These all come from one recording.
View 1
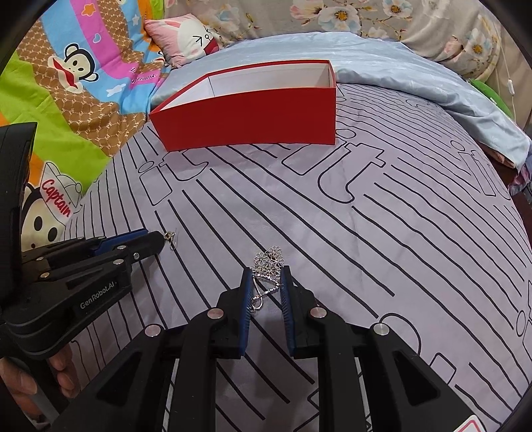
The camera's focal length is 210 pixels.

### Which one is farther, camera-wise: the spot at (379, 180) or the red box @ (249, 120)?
the red box @ (249, 120)

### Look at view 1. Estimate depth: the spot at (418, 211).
14.0 cm

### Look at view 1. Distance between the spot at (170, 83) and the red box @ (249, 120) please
48.0 cm

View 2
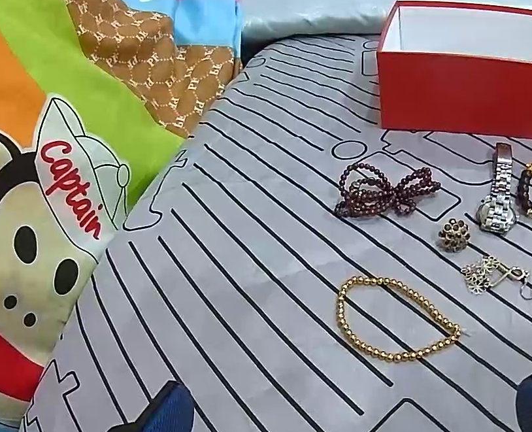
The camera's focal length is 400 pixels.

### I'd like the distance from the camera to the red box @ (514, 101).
24.2 cm

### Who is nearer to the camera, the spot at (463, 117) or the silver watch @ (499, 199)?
the silver watch @ (499, 199)

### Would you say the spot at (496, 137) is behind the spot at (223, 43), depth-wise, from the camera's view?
no

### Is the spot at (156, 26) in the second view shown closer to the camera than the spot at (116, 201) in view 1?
no

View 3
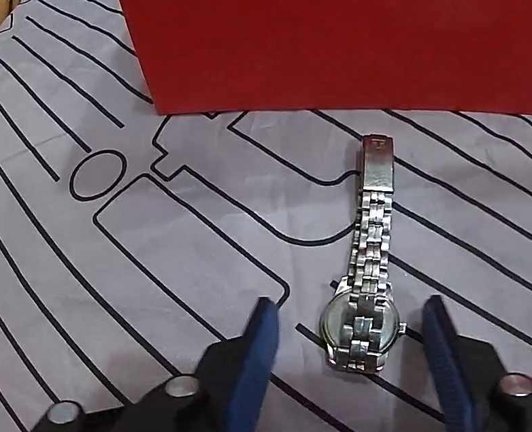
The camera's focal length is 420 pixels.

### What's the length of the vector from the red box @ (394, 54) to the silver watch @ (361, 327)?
9.7 cm

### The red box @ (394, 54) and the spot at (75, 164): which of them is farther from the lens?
the spot at (75, 164)

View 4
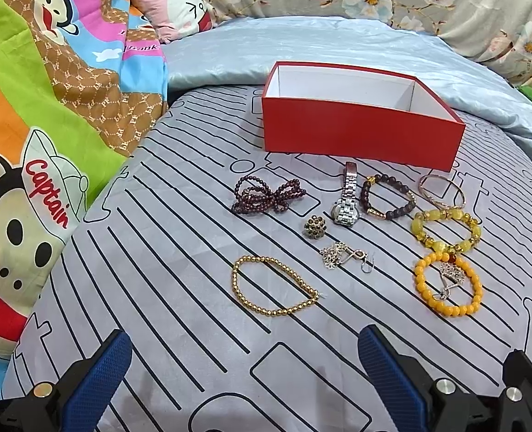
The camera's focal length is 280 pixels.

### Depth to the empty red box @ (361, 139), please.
28.4 cm

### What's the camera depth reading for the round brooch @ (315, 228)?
21.9 cm

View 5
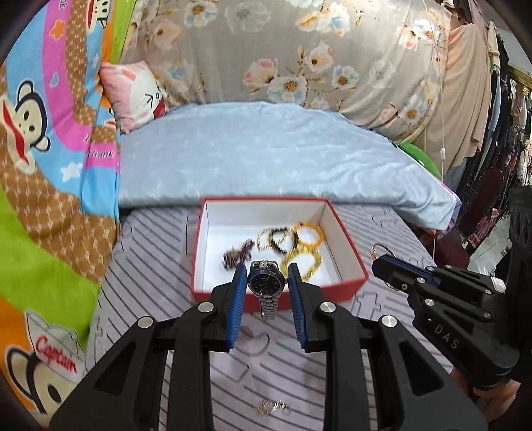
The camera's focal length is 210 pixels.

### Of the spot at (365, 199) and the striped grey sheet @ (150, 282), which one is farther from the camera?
the spot at (365, 199)

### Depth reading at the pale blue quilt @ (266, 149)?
59.7 cm

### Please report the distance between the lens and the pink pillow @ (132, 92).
59.2 cm

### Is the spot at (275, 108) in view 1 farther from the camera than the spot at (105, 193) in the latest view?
no

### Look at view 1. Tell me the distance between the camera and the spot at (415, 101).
26.4 cm

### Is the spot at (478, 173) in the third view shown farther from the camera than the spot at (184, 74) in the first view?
no

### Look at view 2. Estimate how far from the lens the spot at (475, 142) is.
26.8 cm

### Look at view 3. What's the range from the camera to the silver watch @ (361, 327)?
11.8 cm

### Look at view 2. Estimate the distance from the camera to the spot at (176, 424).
10.6 cm

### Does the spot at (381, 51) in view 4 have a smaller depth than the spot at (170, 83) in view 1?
no

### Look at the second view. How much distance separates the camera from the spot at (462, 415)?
13.9 cm

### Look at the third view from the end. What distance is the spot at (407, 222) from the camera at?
14.0 cm

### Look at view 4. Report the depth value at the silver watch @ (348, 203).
23.5 cm

